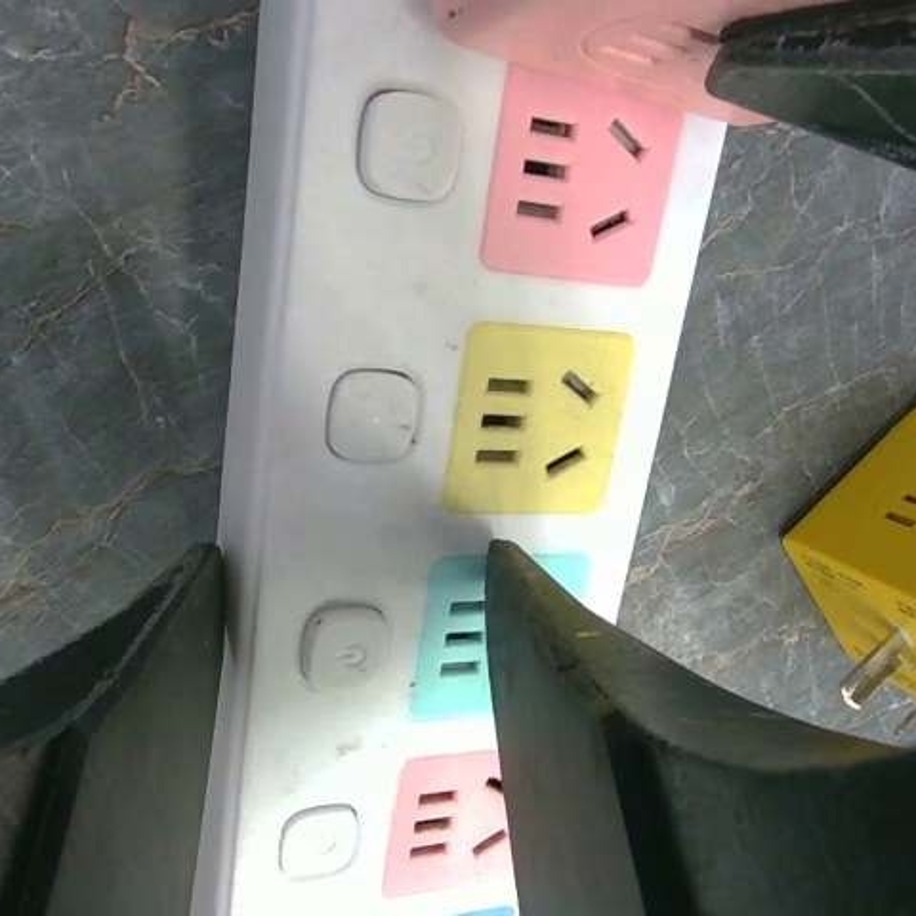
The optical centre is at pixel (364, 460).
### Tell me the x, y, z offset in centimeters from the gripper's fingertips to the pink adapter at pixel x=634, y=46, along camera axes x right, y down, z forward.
3.7, -7.2, -4.3

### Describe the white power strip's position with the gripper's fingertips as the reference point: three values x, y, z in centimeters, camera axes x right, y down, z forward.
0.3, -4.5, -2.2

